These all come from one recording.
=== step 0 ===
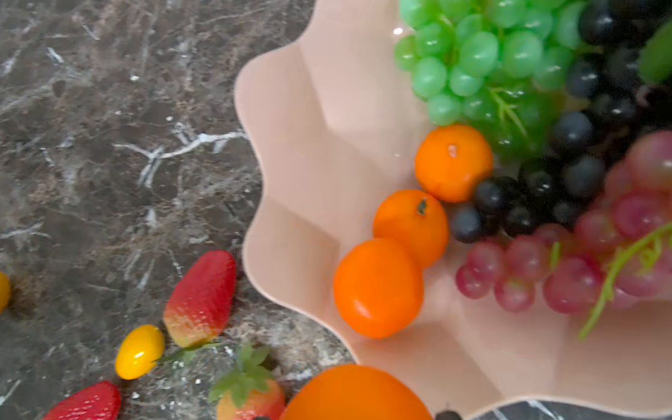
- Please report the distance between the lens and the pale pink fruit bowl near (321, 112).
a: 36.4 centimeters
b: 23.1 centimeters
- b
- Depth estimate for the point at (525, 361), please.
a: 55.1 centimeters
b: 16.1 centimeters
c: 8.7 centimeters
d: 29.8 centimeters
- b
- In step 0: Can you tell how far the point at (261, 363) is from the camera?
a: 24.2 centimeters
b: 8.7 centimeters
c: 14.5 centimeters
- a
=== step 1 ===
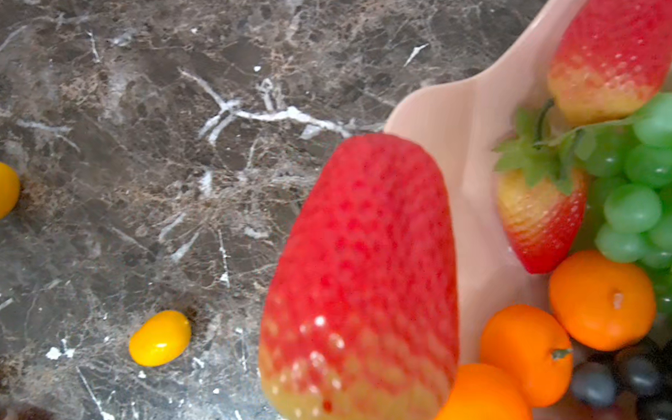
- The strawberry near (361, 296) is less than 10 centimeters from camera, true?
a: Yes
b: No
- a
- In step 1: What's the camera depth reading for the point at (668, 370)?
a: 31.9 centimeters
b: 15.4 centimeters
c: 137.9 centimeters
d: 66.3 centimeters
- b
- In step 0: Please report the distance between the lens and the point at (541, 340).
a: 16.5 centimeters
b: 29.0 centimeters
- a
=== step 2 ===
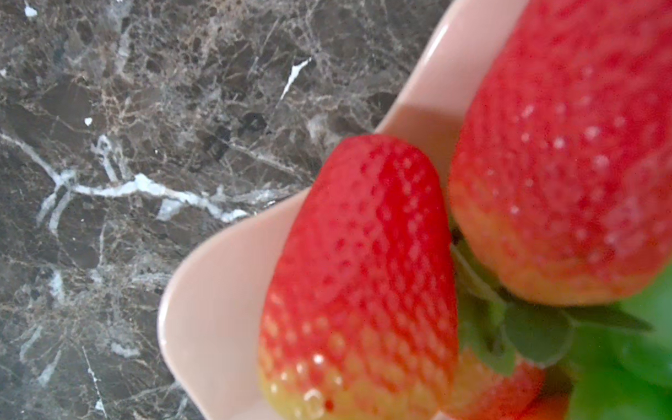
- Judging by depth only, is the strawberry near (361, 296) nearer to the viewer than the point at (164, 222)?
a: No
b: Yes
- b
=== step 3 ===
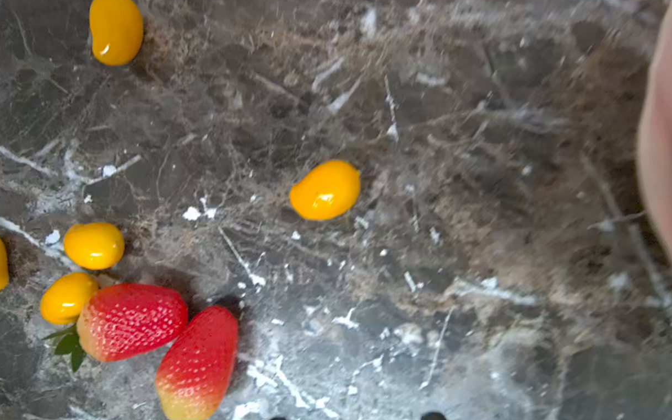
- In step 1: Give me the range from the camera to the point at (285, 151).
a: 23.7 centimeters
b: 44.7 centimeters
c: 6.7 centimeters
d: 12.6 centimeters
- a
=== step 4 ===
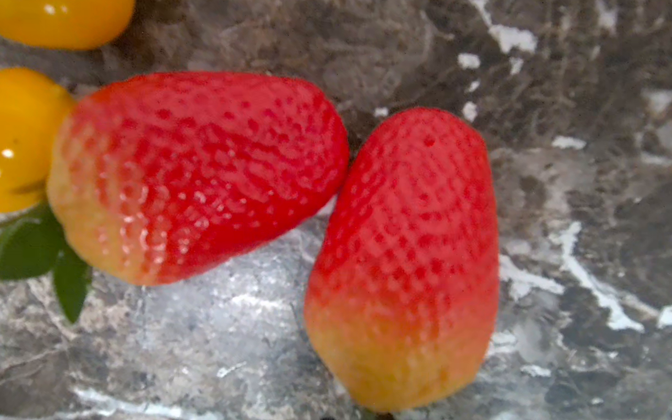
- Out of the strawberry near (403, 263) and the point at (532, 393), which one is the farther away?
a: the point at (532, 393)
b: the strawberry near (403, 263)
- a
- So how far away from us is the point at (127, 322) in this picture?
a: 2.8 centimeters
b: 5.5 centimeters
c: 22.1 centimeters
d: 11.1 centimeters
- d
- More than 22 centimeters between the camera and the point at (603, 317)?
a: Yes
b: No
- b
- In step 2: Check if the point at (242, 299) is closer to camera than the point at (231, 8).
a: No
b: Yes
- b
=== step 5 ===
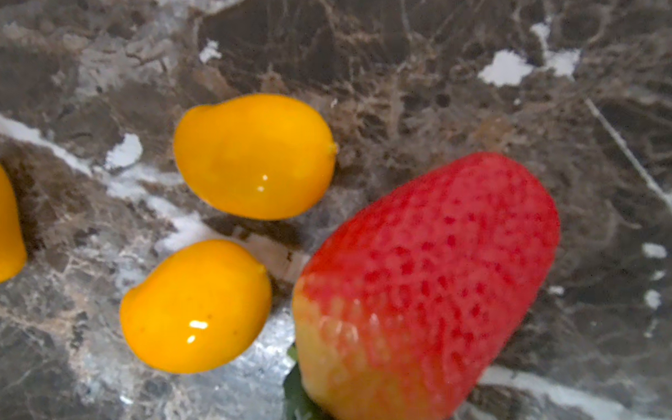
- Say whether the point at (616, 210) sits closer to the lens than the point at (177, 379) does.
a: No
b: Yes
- b
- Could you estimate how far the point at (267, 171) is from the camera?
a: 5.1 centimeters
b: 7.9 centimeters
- b
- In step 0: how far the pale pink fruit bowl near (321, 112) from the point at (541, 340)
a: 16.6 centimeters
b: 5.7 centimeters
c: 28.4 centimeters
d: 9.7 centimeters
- a
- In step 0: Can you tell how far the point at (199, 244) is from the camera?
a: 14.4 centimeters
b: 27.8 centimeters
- b
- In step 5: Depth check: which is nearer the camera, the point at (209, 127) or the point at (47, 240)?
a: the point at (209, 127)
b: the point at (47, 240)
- a
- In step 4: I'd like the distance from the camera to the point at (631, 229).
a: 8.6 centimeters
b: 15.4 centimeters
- a
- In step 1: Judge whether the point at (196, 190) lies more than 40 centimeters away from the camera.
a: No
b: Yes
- a
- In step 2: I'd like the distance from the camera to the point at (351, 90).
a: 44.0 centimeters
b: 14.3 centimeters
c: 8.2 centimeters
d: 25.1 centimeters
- b
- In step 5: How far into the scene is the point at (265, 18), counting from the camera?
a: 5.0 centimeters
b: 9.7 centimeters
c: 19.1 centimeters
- b
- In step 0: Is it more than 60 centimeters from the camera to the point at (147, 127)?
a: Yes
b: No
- b
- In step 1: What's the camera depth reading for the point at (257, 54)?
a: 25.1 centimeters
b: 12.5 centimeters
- a
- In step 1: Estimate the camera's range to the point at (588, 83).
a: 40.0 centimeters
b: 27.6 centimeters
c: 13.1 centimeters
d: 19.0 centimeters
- c
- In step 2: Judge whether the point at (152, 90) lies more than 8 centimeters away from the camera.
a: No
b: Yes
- b
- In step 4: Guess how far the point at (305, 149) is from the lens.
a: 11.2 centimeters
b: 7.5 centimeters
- b
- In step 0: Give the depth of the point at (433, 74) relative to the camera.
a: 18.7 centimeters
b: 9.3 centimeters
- a
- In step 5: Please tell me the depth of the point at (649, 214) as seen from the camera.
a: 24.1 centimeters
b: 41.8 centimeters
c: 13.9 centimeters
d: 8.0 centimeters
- d
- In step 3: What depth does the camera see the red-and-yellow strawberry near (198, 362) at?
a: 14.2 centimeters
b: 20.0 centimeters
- b
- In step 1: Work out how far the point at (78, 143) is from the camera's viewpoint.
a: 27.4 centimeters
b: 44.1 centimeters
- a
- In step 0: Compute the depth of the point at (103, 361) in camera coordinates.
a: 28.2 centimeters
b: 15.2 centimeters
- a
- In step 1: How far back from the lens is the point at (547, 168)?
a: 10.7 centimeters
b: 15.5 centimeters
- b
